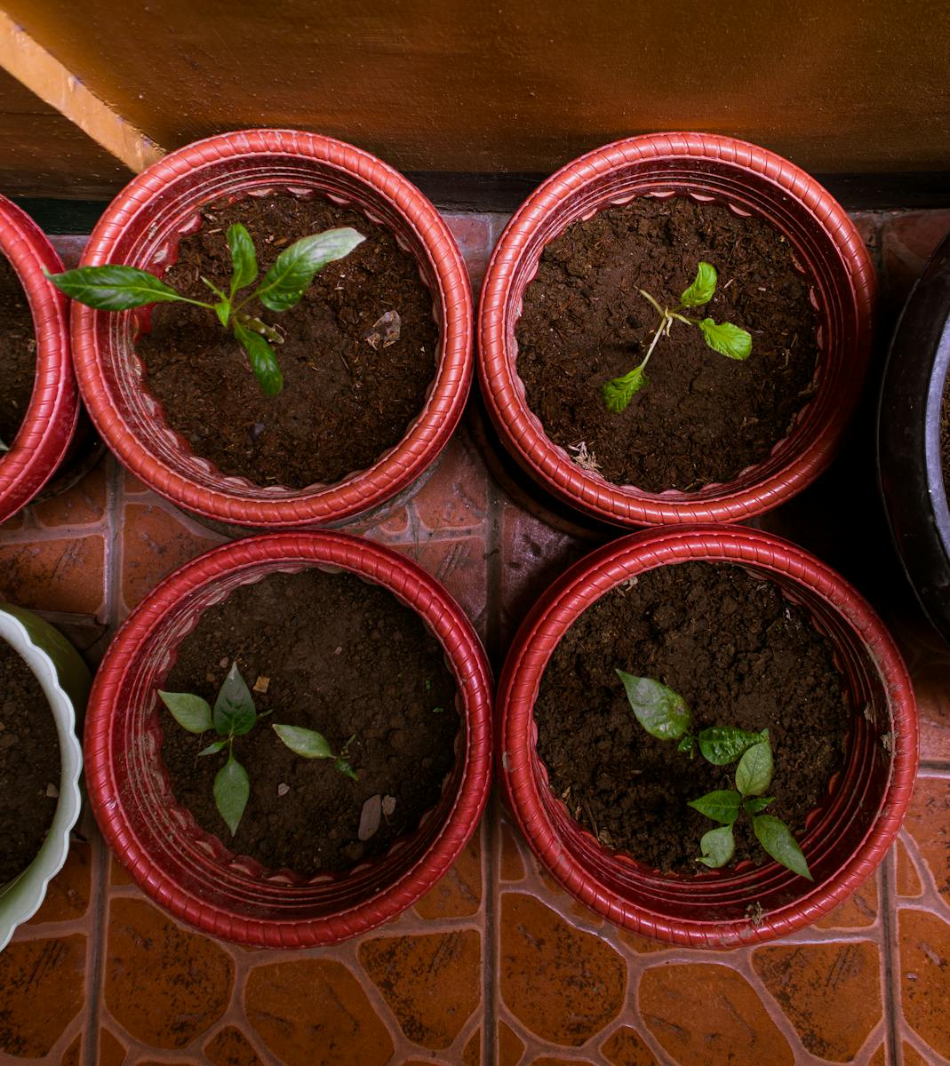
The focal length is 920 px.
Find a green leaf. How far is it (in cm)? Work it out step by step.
Location: (113, 287)
Edge pixels: (49, 279), (183, 298)
Apparent size = sqrt((183 - 49)^2 + (298 - 279)^2) = 135 px
Actual size ≈ 8.4 cm
Distance from the camera = focal length * actual size / apparent size = 920 * 8.4 / 135 = 57.2 cm
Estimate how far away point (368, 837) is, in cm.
67.5
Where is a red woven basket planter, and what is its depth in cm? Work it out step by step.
Location: (827, 828)
Edge pixels: (501, 681), (905, 812)
Apparent size = sqrt((905 - 501)^2 + (812 - 681)^2) = 425 px
Actual size ≈ 29.6 cm
Distance from the camera = focal length * actual size / apparent size = 920 * 29.6 / 425 = 64.1 cm
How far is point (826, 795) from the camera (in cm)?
67.9
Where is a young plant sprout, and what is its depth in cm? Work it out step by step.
Location: (228, 303)
Edge pixels: (59, 290), (364, 239)
Apparent size = sqrt((364 - 59)^2 + (290 - 239)^2) = 309 px
Actual size ≈ 19.1 cm
Distance from the camera = focal length * actual size / apparent size = 920 * 19.1 / 309 = 56.9 cm
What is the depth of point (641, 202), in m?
0.672
